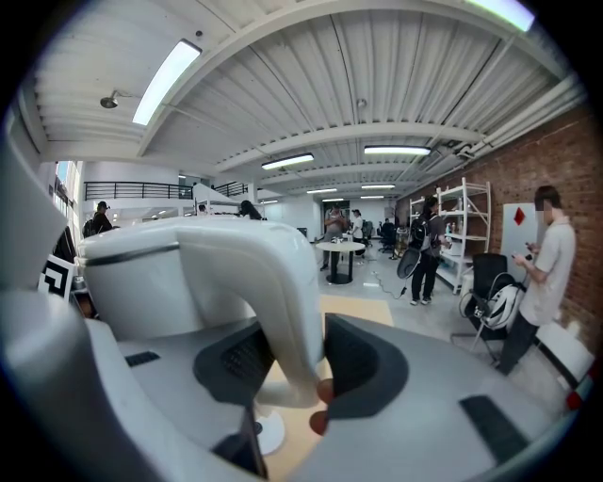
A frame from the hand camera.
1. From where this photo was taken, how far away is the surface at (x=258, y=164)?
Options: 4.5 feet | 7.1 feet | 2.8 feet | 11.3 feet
11.3 feet
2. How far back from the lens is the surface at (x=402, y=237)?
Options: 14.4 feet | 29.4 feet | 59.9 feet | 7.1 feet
14.4 feet
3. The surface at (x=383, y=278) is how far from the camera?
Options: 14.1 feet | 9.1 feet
9.1 feet
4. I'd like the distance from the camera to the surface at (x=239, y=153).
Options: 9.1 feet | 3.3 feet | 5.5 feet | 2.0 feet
9.1 feet
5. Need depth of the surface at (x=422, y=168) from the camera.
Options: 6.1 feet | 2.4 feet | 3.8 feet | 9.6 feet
9.6 feet
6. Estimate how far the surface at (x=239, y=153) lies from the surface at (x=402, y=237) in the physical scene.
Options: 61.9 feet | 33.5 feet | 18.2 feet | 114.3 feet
18.2 feet
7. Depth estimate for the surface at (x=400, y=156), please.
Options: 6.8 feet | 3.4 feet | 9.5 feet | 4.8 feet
9.5 feet
